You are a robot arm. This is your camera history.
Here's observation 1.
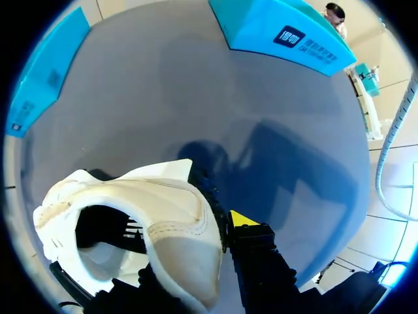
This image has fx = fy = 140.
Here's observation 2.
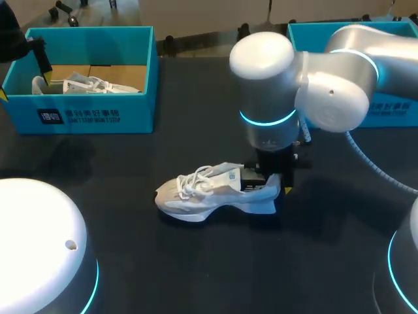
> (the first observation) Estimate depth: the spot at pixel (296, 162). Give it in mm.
About 220 millimetres from the camera.
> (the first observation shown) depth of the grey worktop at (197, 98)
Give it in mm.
Maybe 186 millimetres.
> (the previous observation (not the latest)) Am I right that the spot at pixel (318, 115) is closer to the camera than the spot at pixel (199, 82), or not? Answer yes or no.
No
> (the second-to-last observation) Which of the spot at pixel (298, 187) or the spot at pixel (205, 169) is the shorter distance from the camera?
Pretty sure it's the spot at pixel (205, 169).
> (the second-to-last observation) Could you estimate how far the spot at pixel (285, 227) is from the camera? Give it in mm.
Looks like 211 millimetres.
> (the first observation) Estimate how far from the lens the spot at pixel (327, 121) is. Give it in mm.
Looks like 252 millimetres.
